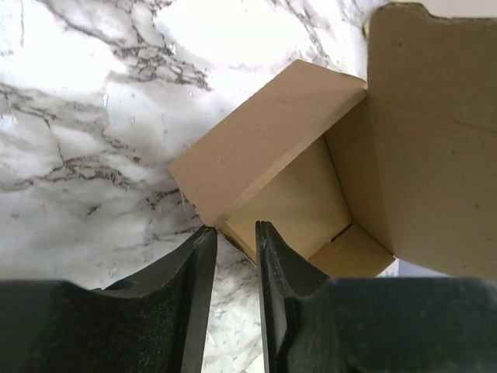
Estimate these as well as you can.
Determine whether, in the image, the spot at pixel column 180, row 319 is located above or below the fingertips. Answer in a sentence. The spot at pixel column 180, row 319 appears below the fingertips in the image.
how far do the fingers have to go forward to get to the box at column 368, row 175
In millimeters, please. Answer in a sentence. Along the tool axis, the box at column 368, row 175 sits beyond the tool tip by 62 millimeters.
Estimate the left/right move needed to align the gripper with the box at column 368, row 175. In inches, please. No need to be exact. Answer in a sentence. Laterally, the box at column 368, row 175 lies away from the gripper tips by 4 inches to the right.
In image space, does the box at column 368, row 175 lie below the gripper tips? No.
